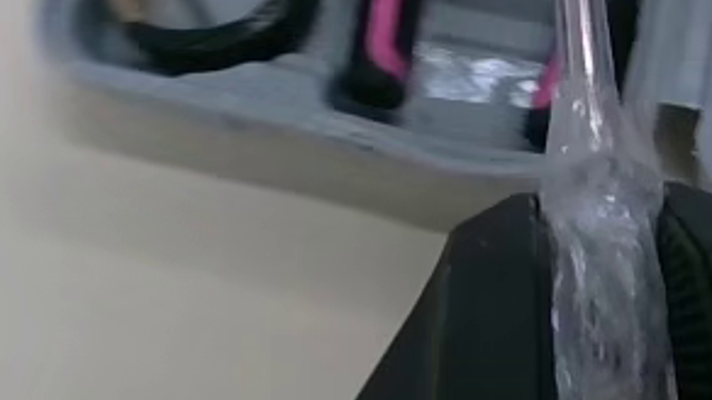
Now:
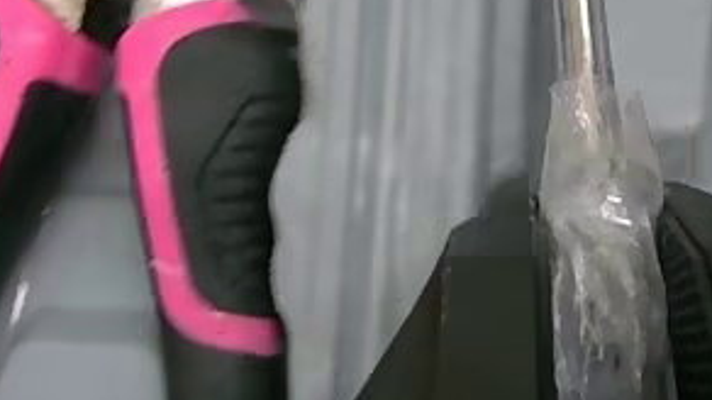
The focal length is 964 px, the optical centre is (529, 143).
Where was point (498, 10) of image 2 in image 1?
out of view
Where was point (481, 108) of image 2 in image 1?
out of view
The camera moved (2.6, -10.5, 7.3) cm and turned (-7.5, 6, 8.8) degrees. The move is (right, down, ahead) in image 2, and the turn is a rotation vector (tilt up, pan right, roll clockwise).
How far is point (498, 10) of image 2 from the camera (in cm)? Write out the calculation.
Same point in image 1: out of view, so can't triangulate
Estimated depth ≈ 12.6 cm
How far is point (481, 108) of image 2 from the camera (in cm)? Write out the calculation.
Same point in image 1: out of view, so can't triangulate
Estimated depth ≈ 12.1 cm
